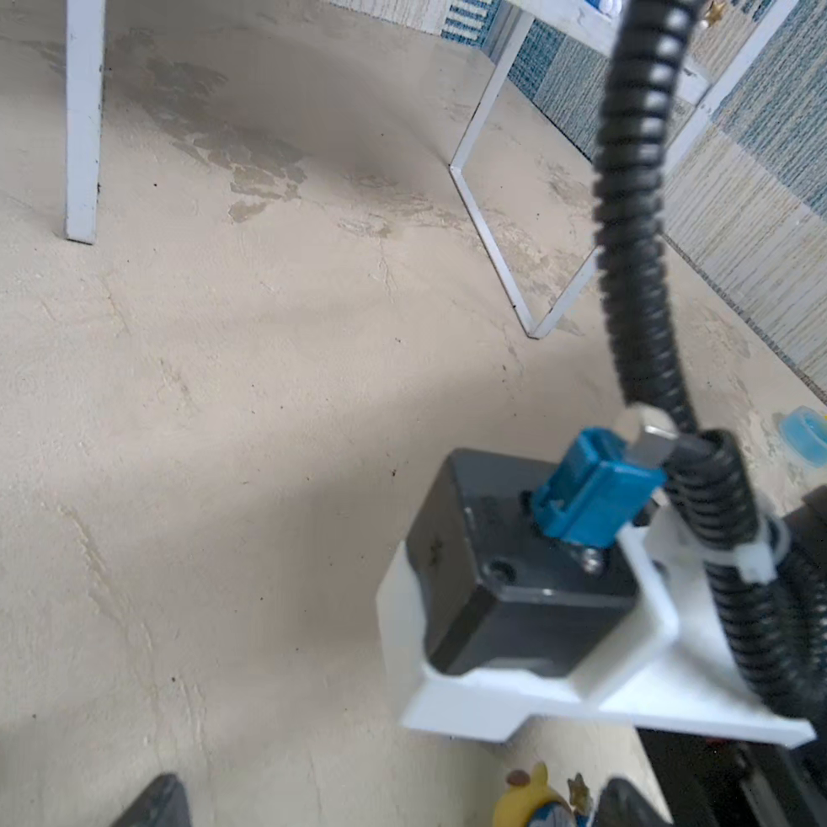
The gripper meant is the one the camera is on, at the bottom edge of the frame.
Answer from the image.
remaining gripper advance to the yellow-hatted figurine (cm)	5.6
the yellow-hatted figurine in-plane end effector correction (cm; count right and down as positive)	[4.6, 8.7]
